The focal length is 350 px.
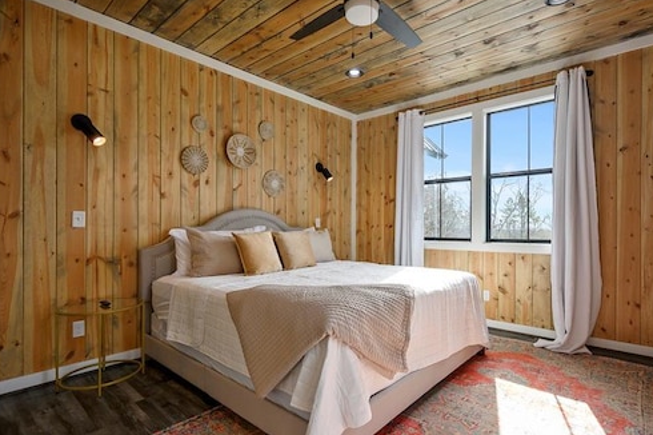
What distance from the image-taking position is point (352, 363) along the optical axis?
1506 millimetres

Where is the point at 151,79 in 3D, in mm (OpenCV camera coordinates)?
(-1442, -1150, 3144)

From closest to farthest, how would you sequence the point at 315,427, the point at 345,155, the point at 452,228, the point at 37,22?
the point at 315,427 < the point at 37,22 < the point at 452,228 < the point at 345,155

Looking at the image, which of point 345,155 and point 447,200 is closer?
point 447,200

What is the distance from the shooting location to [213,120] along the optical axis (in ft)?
11.6

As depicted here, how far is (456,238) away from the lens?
4.03m

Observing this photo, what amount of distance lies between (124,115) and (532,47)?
11.5ft

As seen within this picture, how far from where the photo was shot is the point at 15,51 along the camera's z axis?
256 centimetres

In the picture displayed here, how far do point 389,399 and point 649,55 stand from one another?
3449mm

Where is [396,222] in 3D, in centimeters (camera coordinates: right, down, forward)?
(91, 6, 436)

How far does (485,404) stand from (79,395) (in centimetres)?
257

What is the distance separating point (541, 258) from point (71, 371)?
4.06m

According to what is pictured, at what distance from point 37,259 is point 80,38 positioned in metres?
1.62

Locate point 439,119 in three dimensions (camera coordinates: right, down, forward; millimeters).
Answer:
(1385, -1180, 4145)

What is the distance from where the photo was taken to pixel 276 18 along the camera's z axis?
279 centimetres

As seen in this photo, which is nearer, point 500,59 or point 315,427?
point 315,427

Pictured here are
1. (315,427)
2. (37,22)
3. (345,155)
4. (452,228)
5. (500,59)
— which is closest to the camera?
(315,427)

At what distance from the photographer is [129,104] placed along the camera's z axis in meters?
3.03

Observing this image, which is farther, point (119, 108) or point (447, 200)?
point (447, 200)

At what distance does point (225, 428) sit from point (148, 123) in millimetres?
2450

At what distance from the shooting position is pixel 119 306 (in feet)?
8.71

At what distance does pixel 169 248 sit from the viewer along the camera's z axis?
10.1 ft

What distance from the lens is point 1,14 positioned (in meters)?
2.52
